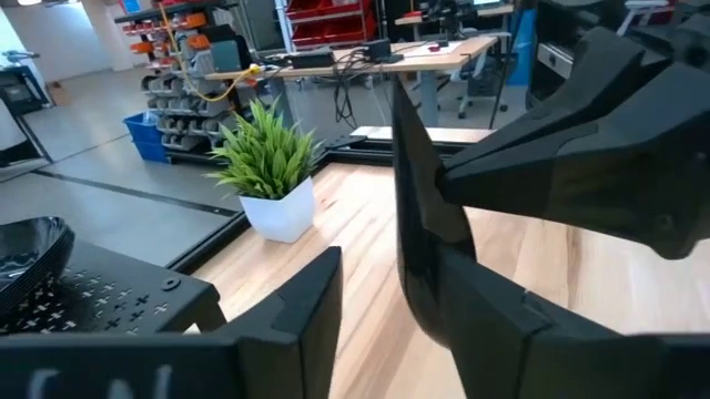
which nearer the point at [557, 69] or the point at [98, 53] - The point at [557, 69]
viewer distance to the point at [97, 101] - 4.45 metres
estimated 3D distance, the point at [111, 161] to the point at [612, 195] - 4.26 metres
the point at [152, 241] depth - 2.15 metres
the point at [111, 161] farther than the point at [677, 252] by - 3.41 metres
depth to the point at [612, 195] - 0.12 metres
